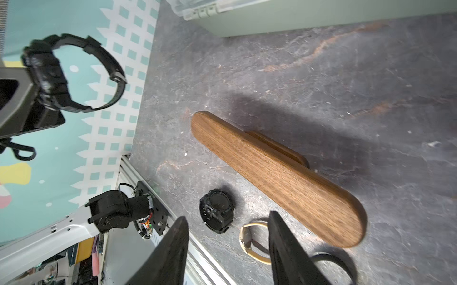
To push the black-strapped watch @ (40,60) away from the beige watch @ (245,235), should I put my hand on the left or right side of the black-strapped watch @ (40,60), as seen from the camera? -> right
To bring the black-strapped watch @ (40,60) toward the beige watch @ (245,235), should the gripper drag it rightward in the image? -> yes
Treating the image as a 2D array with row 0 at the bottom, is the black-strapped watch @ (40,60) in a lower-numbered row than the beige watch @ (245,235)? -> no
In a y-up frame laid over the photo, is the y component of the offset vector from the beige watch @ (245,235) toward the black-strapped watch @ (40,60) positive or negative? -> positive
